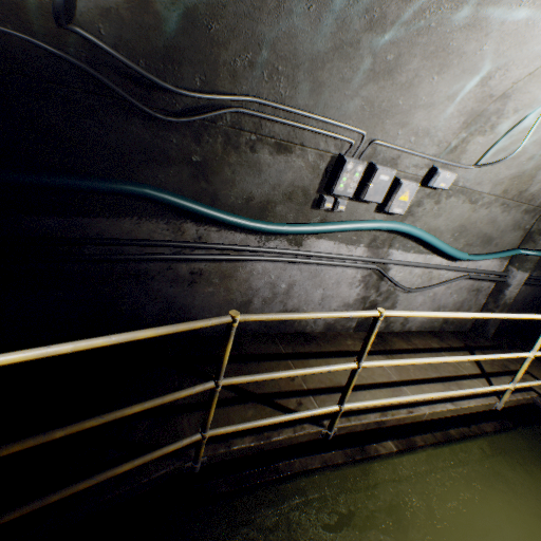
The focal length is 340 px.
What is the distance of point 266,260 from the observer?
3.57 m

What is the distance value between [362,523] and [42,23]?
4743 mm

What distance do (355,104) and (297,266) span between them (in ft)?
5.93

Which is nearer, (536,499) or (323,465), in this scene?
(323,465)

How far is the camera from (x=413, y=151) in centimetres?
349

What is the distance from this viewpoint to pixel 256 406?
3144 millimetres

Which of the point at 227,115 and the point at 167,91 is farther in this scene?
the point at 227,115

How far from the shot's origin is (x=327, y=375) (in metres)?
3.81

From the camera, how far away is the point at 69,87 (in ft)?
6.68

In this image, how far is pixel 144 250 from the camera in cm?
299

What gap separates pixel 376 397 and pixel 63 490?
288cm

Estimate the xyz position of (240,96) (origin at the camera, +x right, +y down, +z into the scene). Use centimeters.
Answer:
(-23, -134, 250)

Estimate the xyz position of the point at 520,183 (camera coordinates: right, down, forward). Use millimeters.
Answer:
(3263, -1156, 4408)

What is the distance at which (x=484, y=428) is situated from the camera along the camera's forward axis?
484 centimetres

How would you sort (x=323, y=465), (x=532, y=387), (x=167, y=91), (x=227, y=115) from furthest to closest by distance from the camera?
(x=532, y=387) > (x=323, y=465) > (x=227, y=115) > (x=167, y=91)

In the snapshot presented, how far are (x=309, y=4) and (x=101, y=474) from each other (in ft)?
10.4

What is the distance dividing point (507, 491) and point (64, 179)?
5804 mm

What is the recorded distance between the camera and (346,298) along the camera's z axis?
448cm

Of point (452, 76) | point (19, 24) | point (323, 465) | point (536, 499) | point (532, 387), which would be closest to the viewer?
point (19, 24)

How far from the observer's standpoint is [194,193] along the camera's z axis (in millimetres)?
2987

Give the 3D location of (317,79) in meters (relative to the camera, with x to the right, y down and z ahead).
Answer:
(0.38, -1.56, 2.66)

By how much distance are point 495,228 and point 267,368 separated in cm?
383
